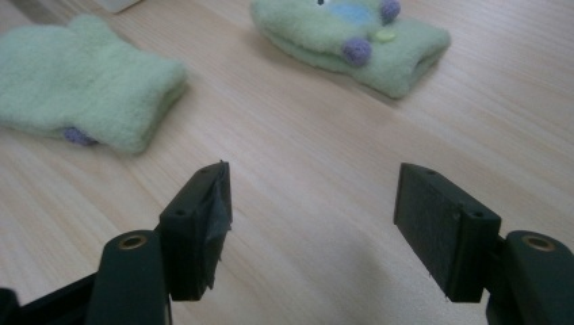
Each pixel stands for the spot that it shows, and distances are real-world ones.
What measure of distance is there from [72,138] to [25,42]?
0.229 ft

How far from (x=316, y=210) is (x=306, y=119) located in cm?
5.3

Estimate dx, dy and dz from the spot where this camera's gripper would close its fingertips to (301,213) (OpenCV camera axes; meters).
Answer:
(-0.002, 0.015, 0.024)

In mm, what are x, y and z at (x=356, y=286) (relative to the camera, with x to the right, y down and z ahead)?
(29, 50, 120)

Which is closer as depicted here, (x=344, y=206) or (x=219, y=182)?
(x=219, y=182)

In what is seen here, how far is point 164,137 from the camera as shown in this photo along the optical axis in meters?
0.162

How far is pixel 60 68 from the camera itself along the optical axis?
15.9 cm

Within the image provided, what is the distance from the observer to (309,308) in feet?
0.384

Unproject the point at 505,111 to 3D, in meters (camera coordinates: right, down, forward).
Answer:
(0.120, -0.028, 0.159)

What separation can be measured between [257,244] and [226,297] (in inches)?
0.97

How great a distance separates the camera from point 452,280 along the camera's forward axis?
7.0cm

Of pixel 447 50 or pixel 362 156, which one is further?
pixel 447 50

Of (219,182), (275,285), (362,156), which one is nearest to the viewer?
(219,182)

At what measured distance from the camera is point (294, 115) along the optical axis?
164 mm

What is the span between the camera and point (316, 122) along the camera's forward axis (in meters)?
0.161

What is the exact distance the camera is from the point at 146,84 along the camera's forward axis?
0.506 ft

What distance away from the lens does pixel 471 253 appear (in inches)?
2.65

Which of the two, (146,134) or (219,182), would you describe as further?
(146,134)

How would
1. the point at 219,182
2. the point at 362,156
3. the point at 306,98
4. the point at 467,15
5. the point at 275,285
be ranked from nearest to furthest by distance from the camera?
the point at 219,182 < the point at 275,285 < the point at 362,156 < the point at 306,98 < the point at 467,15

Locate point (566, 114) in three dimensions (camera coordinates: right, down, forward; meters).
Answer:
(0.151, -0.026, 0.157)

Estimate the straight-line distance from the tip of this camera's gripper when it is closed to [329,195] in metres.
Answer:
0.031

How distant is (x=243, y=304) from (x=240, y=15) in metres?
0.186

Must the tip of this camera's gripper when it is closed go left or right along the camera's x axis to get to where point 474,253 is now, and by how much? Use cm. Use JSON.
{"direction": "right", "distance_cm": 3.4}

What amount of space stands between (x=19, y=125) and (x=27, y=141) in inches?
0.61

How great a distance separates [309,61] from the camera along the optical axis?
0.177 metres

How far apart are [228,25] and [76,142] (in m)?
0.122

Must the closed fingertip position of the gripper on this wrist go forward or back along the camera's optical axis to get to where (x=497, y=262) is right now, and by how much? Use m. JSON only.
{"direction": "back", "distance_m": 0.048}
